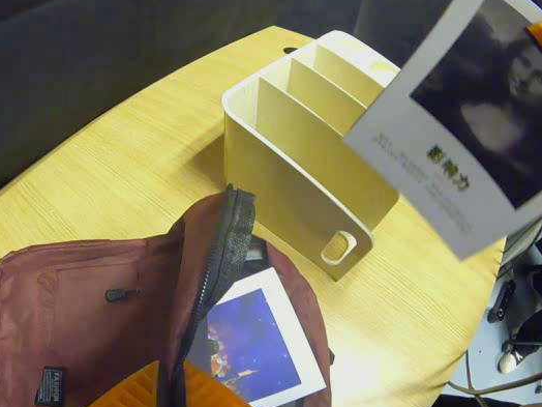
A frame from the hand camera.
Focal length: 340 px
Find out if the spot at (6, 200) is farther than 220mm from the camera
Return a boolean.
true
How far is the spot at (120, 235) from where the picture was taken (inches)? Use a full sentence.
The depth of the spot at (120, 235) is 17.3in.
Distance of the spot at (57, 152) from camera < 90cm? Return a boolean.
true
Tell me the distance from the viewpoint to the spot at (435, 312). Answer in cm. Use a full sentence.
The spot at (435, 312) appears at a camera distance of 46.2cm.
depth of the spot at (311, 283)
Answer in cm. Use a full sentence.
The spot at (311, 283) has a depth from the camera of 45.2cm.
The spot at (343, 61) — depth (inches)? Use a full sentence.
The estimated depth of the spot at (343, 61) from the camera is 19.4in.
